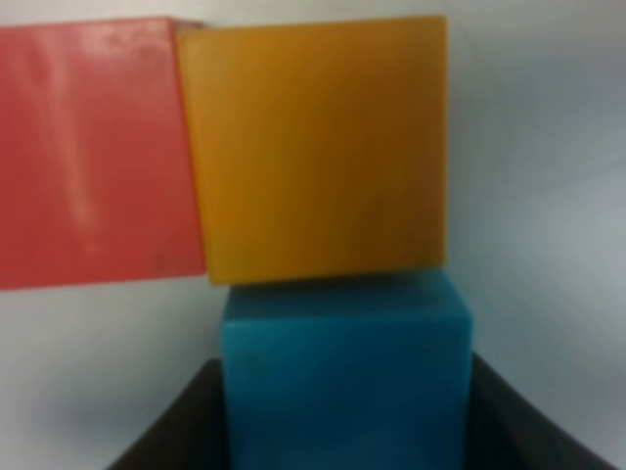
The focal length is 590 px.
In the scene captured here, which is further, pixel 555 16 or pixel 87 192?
pixel 555 16

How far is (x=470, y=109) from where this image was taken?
0.436 feet

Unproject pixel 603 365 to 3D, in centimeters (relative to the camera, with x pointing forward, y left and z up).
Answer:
(15.7, -7.7, -3.3)

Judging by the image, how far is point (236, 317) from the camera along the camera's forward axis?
96mm

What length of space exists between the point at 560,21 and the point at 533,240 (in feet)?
0.163

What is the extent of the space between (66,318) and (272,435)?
0.062 m

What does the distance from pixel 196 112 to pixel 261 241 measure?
0.022 metres

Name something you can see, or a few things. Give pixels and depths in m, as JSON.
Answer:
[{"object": "sky-blue matte cube", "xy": [345, 368], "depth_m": 0.097}]

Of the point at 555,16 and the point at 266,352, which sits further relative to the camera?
the point at 555,16

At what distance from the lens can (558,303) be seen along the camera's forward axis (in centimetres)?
15.0

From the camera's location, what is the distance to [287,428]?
0.100 meters

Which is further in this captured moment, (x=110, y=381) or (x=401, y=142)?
(x=110, y=381)

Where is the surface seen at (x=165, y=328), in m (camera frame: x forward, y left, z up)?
(0.139, 0.034, -0.021)

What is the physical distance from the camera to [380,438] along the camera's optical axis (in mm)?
100

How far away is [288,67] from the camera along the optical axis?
88mm

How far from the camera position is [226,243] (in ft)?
0.308

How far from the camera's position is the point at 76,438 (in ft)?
0.473

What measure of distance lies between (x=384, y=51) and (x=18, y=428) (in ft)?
0.397
